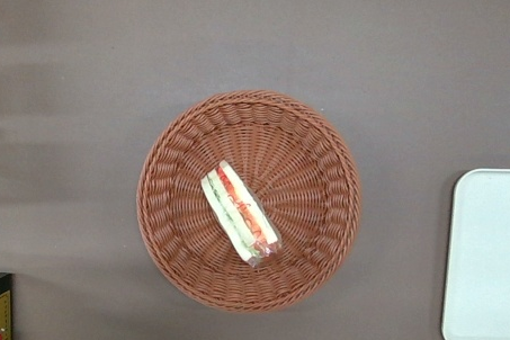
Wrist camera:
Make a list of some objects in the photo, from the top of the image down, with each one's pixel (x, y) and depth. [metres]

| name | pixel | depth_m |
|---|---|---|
| brown wicker basket | [303, 172] | 0.605 |
| wrapped sandwich | [239, 213] | 0.536 |

